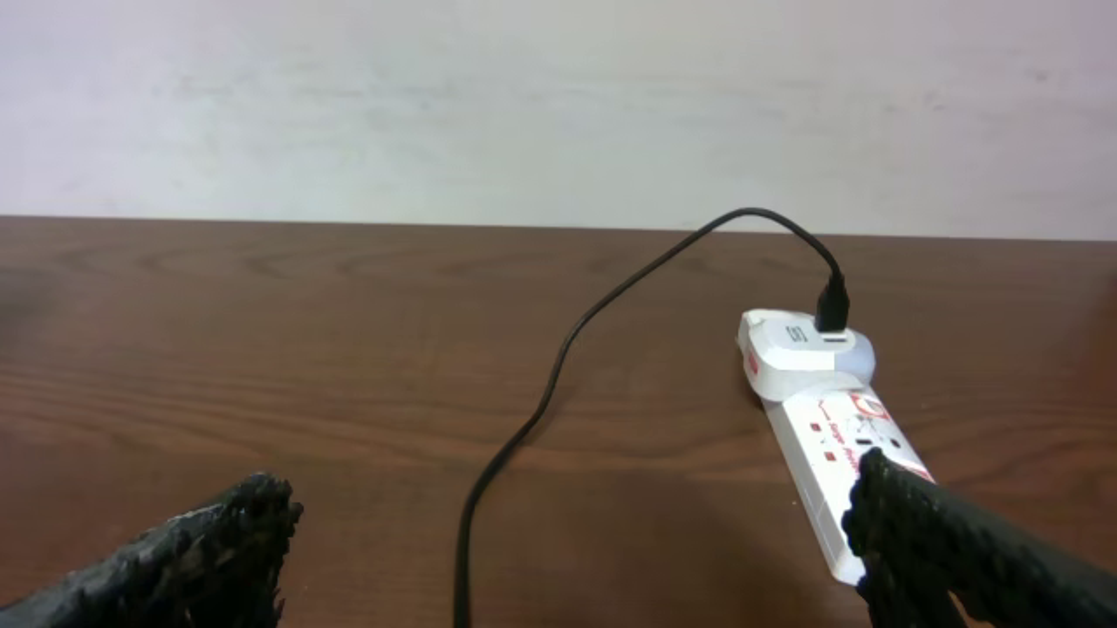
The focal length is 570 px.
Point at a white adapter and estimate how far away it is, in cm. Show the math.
Position in the image: (808, 367)
Edge pixels: (784, 455), (885, 411)
Size in pixels = √((885 - 784)² + (455 - 411)²) = 110 px
Actual size ≈ 6.5 cm
Depth = focal length · actual size / size in pixels = 570 · 6.5 / 110 = 33.7 cm
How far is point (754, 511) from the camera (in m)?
0.296
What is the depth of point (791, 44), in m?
0.518
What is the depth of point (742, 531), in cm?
28.6
